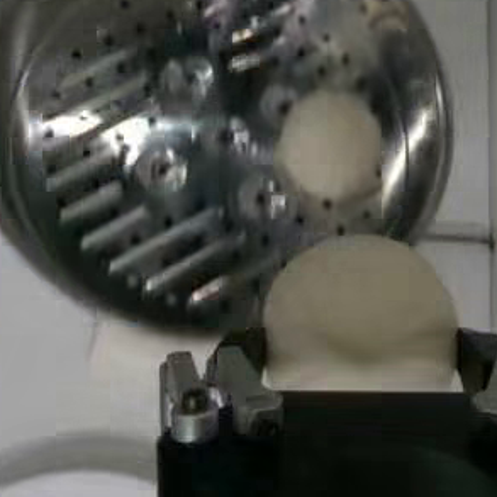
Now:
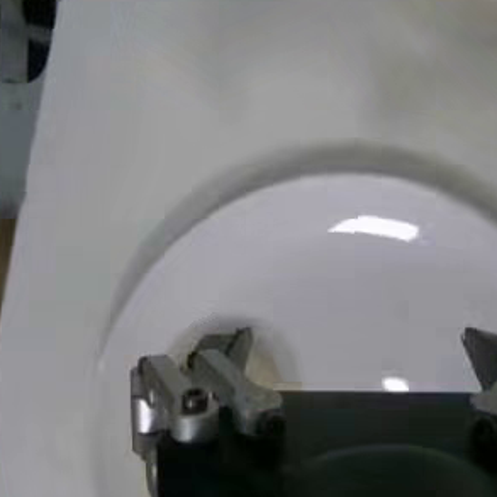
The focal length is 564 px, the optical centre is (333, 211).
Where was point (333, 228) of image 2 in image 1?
out of view
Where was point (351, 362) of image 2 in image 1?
out of view
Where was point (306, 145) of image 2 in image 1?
[30, 448]
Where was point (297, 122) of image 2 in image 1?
[23, 430]
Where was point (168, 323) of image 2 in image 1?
out of view
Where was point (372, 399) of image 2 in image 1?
on the gripper
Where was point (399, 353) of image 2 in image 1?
out of view
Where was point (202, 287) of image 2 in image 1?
out of view
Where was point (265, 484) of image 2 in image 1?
on the gripper
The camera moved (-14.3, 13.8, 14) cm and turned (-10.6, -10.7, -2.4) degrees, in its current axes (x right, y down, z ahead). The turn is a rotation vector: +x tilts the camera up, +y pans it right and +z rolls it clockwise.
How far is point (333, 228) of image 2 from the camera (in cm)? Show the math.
Match in image 1: out of view, so can't triangulate
Depth by eye ≈ 36.6 cm
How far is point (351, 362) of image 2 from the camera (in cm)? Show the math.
Match in image 1: out of view, so can't triangulate
Depth by eye ≈ 36.8 cm
